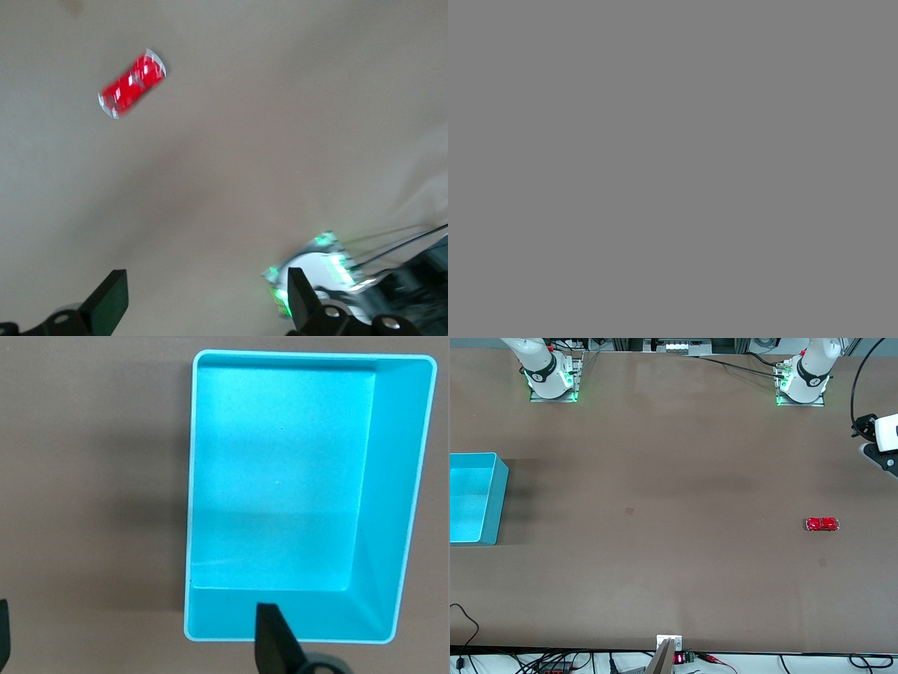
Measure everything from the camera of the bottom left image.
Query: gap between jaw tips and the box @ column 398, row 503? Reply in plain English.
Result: Measured from the fingertips, the box @ column 398, row 503 is 0.393 metres away.
